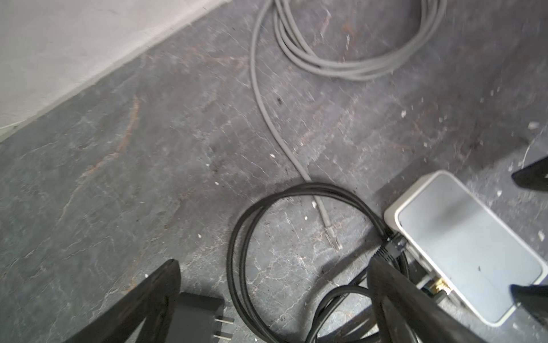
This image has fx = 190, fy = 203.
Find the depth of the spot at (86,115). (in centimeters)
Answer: Roughly 27.2 cm
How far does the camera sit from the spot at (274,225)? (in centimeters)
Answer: Roughly 21.0 cm
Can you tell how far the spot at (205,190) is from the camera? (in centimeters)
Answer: Roughly 22.8 cm
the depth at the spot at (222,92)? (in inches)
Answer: Roughly 9.9 in
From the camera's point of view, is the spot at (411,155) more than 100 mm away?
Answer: Yep
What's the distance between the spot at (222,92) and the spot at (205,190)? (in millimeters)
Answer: Roughly 119 mm
